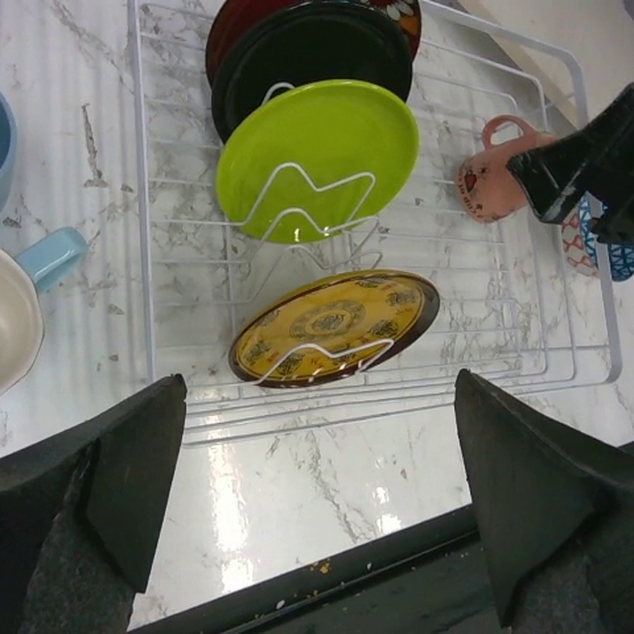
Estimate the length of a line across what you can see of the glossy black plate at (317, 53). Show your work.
Actual size ≈ 13.4 cm
Edge pixels: (214, 83), (405, 39)
Size in pixels = sqrt((405 - 214)^2 + (83 - 39)^2) = 196 px
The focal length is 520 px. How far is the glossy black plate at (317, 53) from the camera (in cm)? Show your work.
Depth = focal length * actual size / size in pixels = 520 * 13.4 / 196 = 35.6 cm
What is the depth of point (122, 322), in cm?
36.5
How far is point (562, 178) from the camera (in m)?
0.358
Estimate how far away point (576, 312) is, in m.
0.615
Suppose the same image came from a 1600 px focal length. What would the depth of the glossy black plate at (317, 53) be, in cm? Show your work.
Depth = focal length * actual size / size in pixels = 1600 * 13.4 / 196 = 109.4 cm
